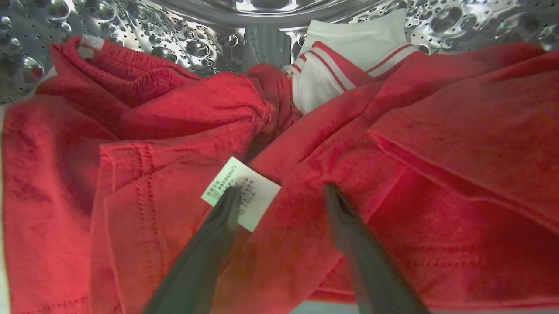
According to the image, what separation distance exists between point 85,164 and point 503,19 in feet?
1.043

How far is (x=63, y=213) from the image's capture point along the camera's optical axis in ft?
0.296

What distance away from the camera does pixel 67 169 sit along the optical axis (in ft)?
0.311

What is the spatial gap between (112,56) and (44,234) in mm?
183

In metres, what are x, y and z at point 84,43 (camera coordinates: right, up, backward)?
(-0.178, 0.113, -0.184)

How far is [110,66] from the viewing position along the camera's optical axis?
0.192 metres

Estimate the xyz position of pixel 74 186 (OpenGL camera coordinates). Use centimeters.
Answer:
(-9.6, -0.9, -9.6)

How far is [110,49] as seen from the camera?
0.193 metres

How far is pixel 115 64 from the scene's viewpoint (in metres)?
0.194

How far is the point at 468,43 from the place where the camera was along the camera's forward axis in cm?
18.8

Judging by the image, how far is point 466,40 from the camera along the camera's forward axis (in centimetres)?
19.0

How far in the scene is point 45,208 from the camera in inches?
3.39
